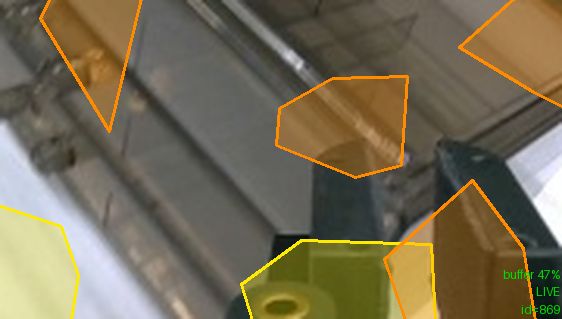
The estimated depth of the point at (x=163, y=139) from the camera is 17.8 cm.
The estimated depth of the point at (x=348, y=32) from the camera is 21.7 cm.
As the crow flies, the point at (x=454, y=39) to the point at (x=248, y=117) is 11.4 cm.
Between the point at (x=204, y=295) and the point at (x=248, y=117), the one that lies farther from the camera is the point at (x=204, y=295).
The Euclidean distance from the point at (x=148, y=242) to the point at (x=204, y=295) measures 2.6 cm.
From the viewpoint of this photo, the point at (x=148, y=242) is 20.2 cm away.
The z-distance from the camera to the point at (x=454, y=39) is 23.5 cm.
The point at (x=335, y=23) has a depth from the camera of 21.6 cm.
